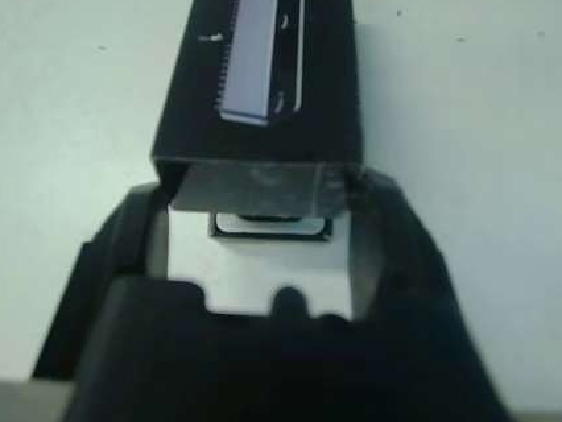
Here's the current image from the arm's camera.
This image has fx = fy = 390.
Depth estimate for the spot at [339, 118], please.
10.1 centimeters
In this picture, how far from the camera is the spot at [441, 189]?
17.3 centimeters
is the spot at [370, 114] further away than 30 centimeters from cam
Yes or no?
no
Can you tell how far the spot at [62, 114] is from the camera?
18.7 centimeters
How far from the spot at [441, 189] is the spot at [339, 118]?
9.1 centimeters
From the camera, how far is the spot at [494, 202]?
17.1 centimeters
